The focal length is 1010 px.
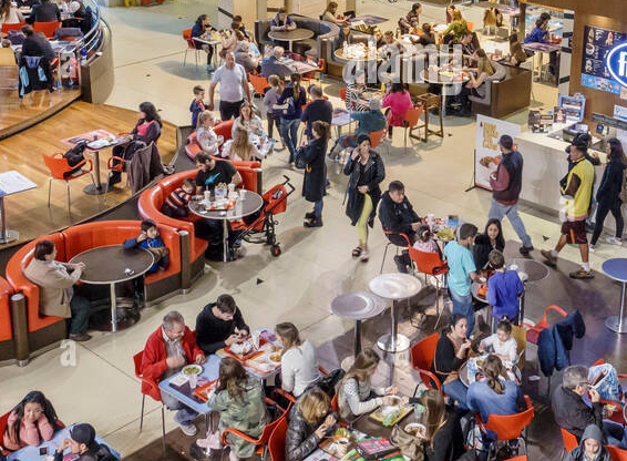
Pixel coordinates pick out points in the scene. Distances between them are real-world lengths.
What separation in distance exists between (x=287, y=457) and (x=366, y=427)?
680mm

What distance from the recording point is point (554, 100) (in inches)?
615

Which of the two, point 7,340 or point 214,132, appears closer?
point 7,340

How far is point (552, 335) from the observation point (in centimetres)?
777

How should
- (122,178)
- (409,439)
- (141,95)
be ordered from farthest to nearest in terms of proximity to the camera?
1. (141,95)
2. (122,178)
3. (409,439)

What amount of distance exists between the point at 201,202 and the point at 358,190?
1.61 metres

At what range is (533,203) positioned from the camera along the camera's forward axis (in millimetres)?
12064

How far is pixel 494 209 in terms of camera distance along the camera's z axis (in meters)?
10.6

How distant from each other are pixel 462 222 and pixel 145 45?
9.72 m

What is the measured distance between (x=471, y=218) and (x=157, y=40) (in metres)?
9.47

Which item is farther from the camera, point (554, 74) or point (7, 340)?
point (554, 74)

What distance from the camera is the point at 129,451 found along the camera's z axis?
25.8 ft

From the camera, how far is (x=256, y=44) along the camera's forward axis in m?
16.8

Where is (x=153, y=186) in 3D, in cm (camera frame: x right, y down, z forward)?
(-164, -46, 1057)

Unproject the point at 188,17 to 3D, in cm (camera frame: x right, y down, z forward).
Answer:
(-259, -444, 2090)

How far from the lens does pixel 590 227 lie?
10.9 metres

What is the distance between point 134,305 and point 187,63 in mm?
8763

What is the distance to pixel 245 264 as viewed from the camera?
10644 millimetres

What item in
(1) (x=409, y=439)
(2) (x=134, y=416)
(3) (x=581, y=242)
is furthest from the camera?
(3) (x=581, y=242)

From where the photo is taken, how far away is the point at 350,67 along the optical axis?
15619mm

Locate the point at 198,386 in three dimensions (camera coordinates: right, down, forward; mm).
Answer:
(-800, 1088, 7423)

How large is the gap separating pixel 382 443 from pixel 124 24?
49.8 feet

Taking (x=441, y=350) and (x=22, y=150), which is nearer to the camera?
(x=441, y=350)
